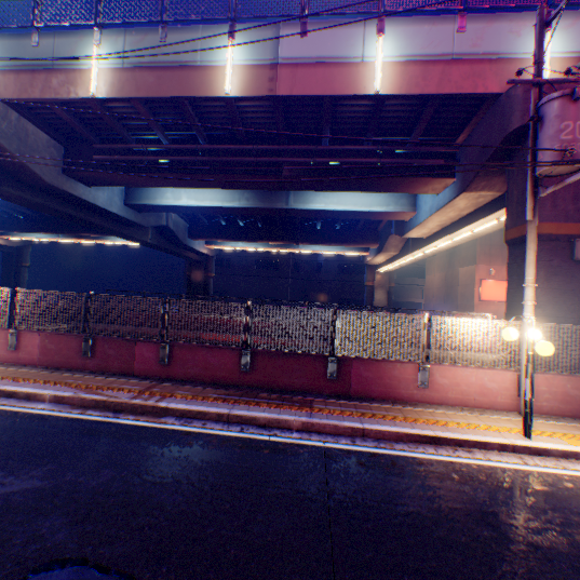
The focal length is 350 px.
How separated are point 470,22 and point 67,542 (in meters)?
15.9

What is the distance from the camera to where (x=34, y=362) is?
382 inches

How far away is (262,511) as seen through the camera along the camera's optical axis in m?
4.30

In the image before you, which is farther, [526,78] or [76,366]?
[526,78]

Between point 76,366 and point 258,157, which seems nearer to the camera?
point 76,366

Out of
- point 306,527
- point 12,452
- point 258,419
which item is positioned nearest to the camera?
point 306,527

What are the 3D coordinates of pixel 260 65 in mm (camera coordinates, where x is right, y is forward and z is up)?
(-1038, 11812, 7729)

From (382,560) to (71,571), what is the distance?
3.06 m

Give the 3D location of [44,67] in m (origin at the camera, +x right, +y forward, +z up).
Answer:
(-9.19, 12.32, 8.32)

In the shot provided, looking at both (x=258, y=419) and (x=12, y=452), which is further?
(x=258, y=419)

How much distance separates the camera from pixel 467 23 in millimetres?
11390

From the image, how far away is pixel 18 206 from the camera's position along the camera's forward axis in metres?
23.5

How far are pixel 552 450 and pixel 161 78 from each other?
49.6 feet

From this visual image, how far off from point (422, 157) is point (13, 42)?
16615 mm

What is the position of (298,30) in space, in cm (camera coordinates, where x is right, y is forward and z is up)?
(26, 1173, 880)

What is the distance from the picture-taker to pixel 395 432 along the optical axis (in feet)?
22.8

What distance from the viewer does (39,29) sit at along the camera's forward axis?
12.4m

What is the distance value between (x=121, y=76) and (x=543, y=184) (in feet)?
46.9

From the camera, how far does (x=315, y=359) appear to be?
9.19 metres

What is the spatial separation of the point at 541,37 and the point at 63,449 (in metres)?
13.6

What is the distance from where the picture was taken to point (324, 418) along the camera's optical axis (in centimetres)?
732

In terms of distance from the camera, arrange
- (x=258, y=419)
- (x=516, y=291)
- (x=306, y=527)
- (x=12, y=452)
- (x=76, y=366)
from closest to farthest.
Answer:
(x=306, y=527) → (x=12, y=452) → (x=258, y=419) → (x=76, y=366) → (x=516, y=291)

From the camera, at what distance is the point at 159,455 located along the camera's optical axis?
5497 mm
